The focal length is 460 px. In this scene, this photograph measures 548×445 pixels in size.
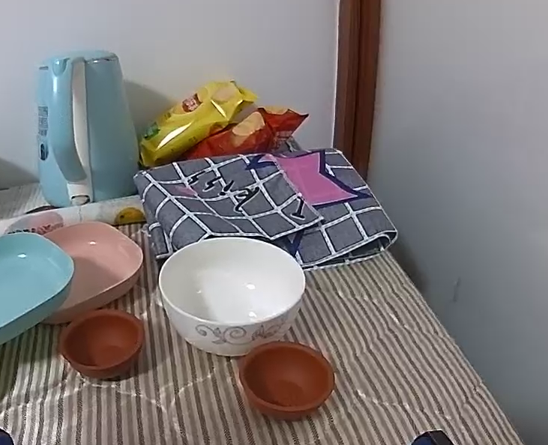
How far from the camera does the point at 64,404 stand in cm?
31.8

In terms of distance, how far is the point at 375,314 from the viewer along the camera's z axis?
1.458 feet

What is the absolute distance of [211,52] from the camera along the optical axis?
27.60 inches

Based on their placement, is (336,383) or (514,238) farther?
(514,238)

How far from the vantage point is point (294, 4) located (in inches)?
27.74

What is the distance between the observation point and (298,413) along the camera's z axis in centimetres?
30.3

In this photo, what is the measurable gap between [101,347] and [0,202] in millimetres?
398

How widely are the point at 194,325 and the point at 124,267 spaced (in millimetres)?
168

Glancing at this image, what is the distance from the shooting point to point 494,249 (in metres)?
0.519

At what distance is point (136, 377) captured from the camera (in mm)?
351

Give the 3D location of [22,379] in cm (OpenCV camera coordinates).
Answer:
(-21.5, 13.1, 33.8)

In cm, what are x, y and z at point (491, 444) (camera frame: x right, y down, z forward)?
(18.3, 16.9, 31.3)

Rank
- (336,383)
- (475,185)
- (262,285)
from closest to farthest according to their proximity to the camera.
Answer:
(336,383) → (262,285) → (475,185)

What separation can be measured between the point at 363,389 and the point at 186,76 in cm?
55.0

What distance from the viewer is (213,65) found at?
71.2 cm

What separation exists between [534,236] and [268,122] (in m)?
0.358

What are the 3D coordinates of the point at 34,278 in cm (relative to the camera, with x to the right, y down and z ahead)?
(-22.5, 4.8, 39.3)

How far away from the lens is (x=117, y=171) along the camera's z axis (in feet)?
1.915

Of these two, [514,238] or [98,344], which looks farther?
[514,238]

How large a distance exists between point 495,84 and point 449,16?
0.392 feet

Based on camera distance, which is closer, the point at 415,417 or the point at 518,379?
the point at 415,417

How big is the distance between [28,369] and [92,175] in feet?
0.931

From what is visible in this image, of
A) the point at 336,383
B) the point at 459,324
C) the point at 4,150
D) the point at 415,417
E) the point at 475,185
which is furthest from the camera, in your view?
the point at 4,150
